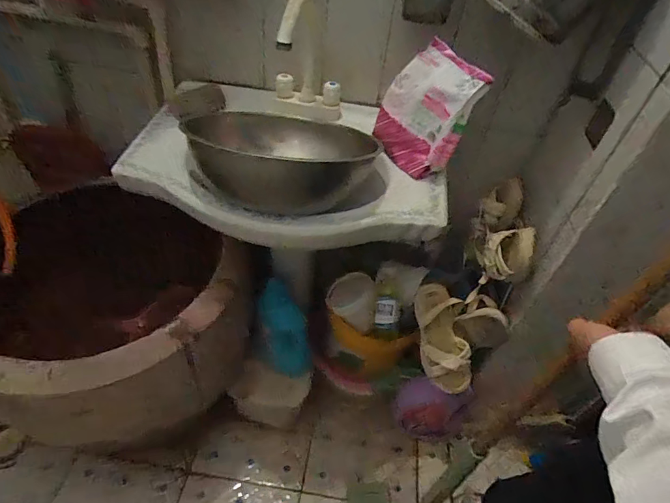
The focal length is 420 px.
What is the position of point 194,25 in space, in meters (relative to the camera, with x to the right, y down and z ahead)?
(-0.301, -0.484, 0.908)

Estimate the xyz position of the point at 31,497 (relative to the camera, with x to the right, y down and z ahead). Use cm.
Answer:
(-72.2, 58.6, 100.9)

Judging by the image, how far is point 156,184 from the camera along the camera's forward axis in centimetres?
73.4

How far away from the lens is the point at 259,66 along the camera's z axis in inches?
39.65

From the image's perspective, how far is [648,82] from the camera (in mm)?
607

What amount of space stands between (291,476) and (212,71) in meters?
1.062

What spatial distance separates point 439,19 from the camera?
776 mm

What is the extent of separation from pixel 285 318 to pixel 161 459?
50.4 centimetres

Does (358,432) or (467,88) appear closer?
(467,88)

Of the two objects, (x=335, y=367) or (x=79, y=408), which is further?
(x=335, y=367)

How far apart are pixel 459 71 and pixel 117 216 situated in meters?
0.864

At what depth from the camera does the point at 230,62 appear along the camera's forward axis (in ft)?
3.409

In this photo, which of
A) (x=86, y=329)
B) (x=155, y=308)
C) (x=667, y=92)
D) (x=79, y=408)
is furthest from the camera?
(x=86, y=329)

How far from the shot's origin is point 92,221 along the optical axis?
1.053m

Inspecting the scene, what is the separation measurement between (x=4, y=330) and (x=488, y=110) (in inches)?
49.07

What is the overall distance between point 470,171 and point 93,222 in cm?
91.9

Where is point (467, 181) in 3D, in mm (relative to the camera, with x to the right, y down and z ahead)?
(302, -160, 965)

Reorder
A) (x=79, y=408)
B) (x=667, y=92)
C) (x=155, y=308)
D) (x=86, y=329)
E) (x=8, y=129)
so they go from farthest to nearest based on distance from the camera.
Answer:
(x=86, y=329) > (x=8, y=129) > (x=155, y=308) > (x=79, y=408) > (x=667, y=92)

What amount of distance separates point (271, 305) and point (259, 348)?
16.3 centimetres

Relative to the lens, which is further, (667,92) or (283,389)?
(283,389)

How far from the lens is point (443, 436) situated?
1.156 metres

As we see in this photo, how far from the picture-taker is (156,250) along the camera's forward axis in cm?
118.0

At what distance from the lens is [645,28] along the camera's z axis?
0.618 metres
